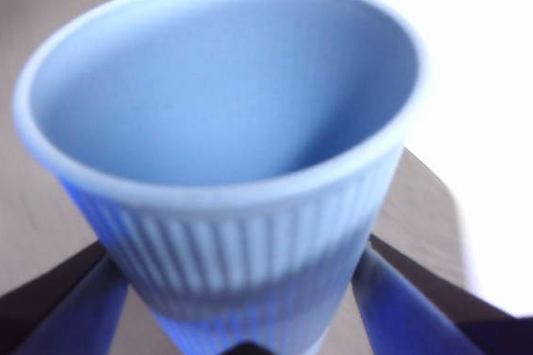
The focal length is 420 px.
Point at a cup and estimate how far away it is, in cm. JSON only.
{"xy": [225, 165], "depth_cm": 14.2}
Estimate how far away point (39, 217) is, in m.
0.333
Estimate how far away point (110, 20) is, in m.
0.102
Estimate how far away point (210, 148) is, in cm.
13.8
